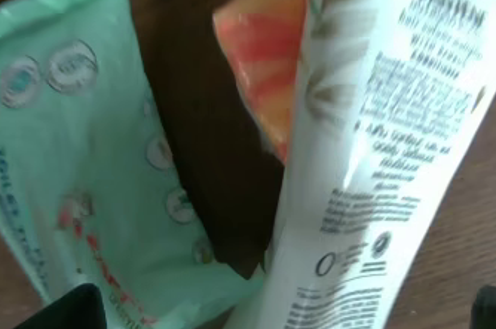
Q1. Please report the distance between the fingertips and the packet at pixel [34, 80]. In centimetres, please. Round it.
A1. It's 10 centimetres.

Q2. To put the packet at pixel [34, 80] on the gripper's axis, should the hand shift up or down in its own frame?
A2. You'd move up.

